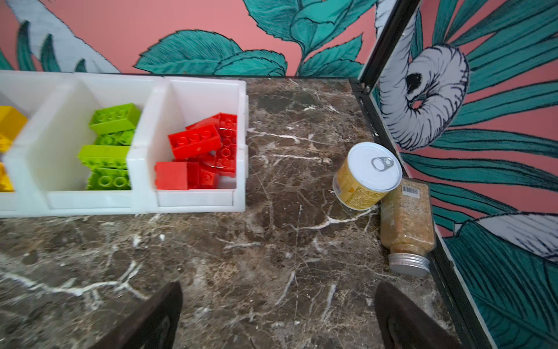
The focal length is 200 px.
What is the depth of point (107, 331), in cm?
20.8
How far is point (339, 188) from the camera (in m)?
0.301
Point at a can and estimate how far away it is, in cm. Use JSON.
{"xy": [369, 175], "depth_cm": 26.4}
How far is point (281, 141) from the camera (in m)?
0.358
